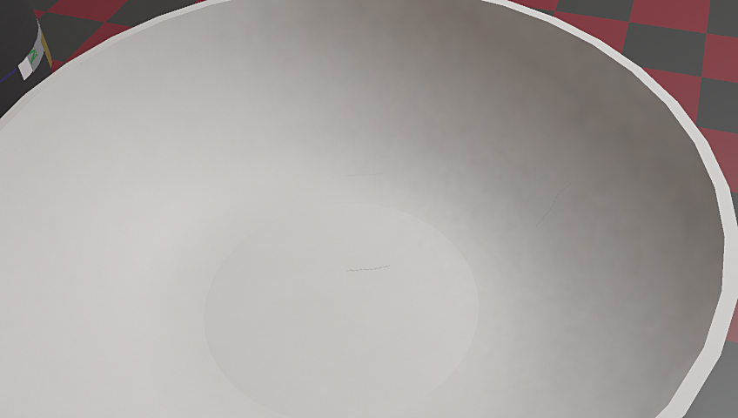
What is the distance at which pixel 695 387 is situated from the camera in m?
0.140

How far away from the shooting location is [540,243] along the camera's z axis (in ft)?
0.702

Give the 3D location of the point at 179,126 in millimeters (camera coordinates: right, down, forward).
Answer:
(-55, -24, 235)

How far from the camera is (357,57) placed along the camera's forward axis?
9.67 inches

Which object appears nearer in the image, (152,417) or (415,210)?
(152,417)

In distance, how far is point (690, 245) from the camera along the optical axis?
176 mm

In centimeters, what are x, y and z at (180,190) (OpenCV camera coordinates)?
(-5.4, -0.5, 23.1)

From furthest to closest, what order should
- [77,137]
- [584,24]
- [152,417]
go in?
1. [584,24]
2. [77,137]
3. [152,417]

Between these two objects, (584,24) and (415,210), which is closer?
(415,210)

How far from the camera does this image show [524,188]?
0.735 feet

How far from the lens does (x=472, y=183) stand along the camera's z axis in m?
0.233

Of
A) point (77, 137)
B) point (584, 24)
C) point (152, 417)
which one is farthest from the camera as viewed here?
point (584, 24)

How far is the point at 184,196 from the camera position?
9.08 inches

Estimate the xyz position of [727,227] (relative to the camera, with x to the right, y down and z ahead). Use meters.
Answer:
(0.073, 0.004, 0.166)

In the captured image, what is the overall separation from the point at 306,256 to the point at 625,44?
14.8 cm

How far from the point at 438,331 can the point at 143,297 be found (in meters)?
0.076

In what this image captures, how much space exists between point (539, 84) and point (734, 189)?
0.223 feet

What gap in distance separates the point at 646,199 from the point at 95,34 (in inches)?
8.53

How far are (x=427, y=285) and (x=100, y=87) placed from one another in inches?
4.07

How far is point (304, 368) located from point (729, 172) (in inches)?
5.58

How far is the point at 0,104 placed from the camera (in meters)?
0.263

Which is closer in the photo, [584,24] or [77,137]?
[77,137]

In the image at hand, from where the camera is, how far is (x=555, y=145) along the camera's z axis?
221 millimetres
